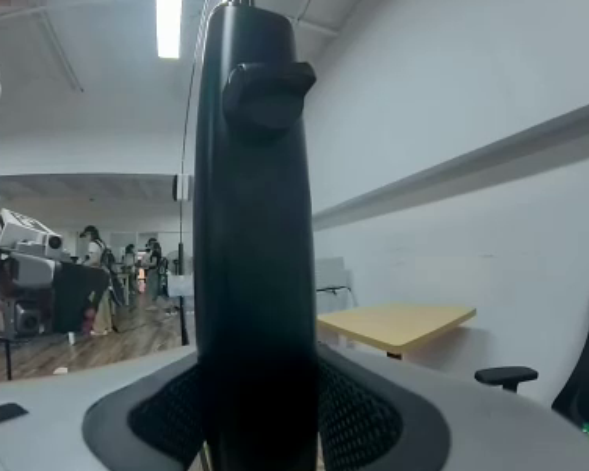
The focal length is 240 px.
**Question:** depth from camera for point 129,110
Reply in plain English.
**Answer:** From the look of it, point 129,110 is 258cm from the camera.

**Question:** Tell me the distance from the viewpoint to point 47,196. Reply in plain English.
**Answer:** From the look of it, point 47,196 is 355cm from the camera.

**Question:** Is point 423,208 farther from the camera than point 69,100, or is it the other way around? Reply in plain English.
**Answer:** Ranking point 423,208 and point 69,100 by depth, the farther comes out as point 69,100.

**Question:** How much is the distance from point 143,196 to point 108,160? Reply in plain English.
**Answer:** In the real scene, point 143,196 and point 108,160 are separated by 230cm, point to point.

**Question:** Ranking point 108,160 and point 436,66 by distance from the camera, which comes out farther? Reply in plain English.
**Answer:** For point 108,160 versus point 436,66, the deeper object is point 108,160.

